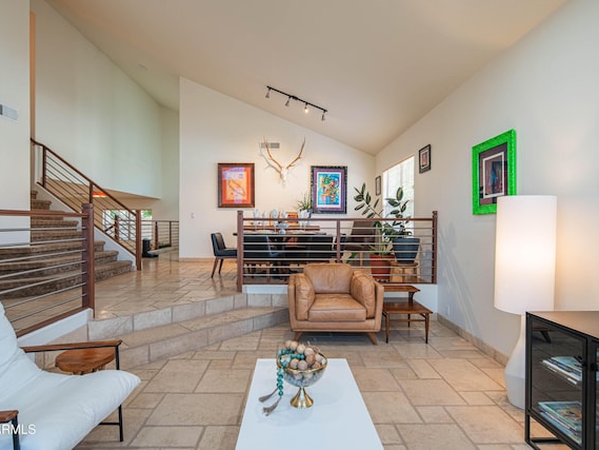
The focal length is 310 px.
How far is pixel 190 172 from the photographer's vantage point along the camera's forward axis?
21.9 feet

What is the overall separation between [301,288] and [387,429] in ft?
4.90

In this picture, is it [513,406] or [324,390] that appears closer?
[324,390]

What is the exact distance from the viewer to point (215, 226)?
672 centimetres

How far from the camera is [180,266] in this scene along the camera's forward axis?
6252 mm

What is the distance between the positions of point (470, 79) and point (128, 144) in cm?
786

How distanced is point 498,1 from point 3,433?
3.69 meters

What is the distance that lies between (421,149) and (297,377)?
3.88 meters

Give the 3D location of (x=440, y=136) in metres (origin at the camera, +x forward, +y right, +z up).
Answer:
(3.88, 1.76, 1.10)

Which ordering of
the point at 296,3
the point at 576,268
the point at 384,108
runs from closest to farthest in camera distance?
1. the point at 576,268
2. the point at 296,3
3. the point at 384,108

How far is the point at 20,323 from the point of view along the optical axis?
2536 millimetres

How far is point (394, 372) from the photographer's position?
106 inches

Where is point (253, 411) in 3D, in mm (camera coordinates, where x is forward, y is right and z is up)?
(1533, -230, -924)

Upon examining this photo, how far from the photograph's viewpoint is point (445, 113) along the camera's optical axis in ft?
12.3

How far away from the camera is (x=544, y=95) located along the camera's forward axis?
228 cm

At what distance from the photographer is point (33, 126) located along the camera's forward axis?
525 centimetres

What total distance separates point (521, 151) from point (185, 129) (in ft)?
20.0

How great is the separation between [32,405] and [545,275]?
118 inches

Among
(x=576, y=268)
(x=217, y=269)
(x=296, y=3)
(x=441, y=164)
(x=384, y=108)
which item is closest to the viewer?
(x=576, y=268)

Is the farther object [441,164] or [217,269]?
[217,269]

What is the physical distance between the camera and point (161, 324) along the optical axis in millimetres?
3212

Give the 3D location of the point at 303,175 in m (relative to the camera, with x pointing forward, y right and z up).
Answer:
(6.92, 0.09, 1.10)
